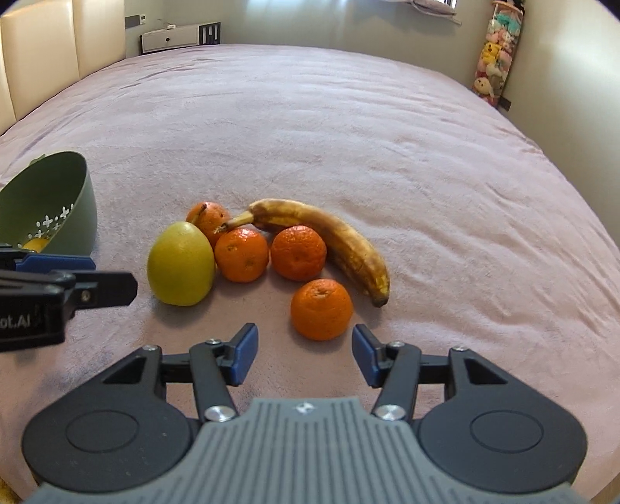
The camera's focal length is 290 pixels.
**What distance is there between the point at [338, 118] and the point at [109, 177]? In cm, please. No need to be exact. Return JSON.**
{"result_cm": 42}

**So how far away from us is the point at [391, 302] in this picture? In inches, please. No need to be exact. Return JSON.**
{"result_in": 10}

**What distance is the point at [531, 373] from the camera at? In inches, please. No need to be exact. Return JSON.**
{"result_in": 8}

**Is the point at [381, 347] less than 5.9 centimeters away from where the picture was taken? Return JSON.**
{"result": false}

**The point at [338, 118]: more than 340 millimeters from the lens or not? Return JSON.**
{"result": true}

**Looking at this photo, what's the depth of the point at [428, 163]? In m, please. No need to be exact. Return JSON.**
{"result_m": 0.43}

